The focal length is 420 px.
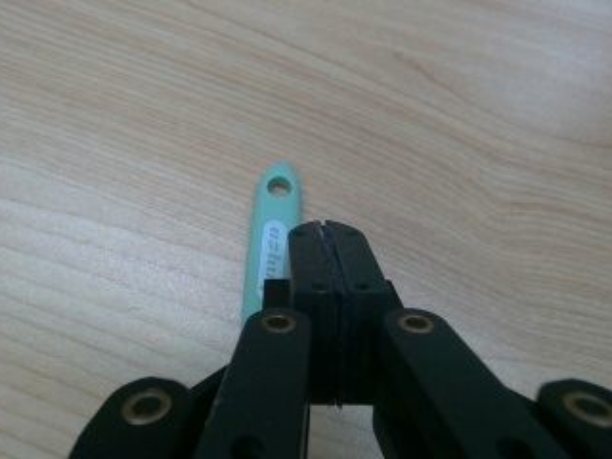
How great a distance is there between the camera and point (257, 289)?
4.21 inches

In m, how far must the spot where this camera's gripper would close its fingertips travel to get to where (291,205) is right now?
0.024

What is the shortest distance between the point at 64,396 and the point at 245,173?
8.4 cm

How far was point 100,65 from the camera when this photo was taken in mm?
149

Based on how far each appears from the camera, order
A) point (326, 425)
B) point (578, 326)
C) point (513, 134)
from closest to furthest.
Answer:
point (326, 425) < point (578, 326) < point (513, 134)

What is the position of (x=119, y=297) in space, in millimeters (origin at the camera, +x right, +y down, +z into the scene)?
(-55, 20, 121)

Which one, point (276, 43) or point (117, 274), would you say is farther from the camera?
point (276, 43)

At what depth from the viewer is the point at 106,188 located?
0.132m

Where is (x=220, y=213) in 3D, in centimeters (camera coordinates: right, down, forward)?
(-2.8, -0.5, 13.3)

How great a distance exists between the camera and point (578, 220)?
0.144 meters

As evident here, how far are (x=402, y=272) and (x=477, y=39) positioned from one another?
4.14 inches

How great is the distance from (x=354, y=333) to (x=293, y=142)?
85 mm

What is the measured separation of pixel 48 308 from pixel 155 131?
2.61 inches

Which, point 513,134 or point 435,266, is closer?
point 435,266

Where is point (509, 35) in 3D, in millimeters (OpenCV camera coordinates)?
(83, -79, 172)

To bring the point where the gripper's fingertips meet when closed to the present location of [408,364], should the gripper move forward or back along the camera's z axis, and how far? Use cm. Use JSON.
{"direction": "back", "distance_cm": 5.1}

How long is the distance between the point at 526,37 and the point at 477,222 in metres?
0.089

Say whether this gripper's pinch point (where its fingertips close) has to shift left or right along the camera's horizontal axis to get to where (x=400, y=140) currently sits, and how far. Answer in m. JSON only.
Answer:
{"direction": "right", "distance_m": 0.030}

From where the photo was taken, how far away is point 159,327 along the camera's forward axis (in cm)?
11.9

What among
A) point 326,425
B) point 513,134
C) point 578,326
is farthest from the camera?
point 513,134

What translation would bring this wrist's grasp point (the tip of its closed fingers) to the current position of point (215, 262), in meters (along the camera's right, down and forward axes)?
(-0.032, 0.004, 0.014)

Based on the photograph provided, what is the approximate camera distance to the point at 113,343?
0.116 metres

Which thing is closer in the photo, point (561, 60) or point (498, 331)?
point (498, 331)

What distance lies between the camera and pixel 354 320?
0.253ft

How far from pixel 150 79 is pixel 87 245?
0.065 meters

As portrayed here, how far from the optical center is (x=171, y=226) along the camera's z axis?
0.426 ft

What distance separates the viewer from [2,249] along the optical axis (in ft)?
0.400
